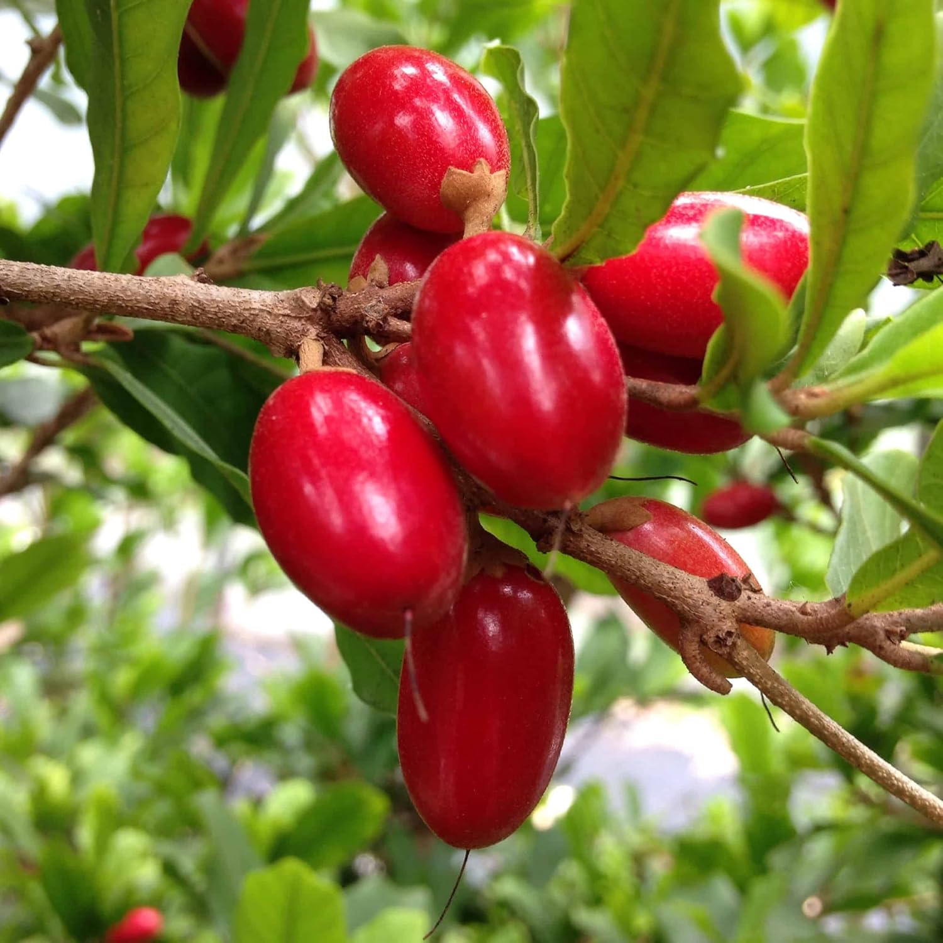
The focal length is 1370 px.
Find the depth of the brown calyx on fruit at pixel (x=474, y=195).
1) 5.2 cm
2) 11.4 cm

2) 11.4 cm

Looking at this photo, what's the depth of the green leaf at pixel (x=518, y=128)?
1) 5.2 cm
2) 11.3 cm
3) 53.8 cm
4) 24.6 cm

2) 11.3 cm

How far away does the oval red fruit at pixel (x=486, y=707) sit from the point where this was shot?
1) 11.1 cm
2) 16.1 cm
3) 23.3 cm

1) 11.1 cm

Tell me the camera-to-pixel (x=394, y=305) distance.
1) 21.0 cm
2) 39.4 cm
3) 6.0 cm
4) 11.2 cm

4) 11.2 cm

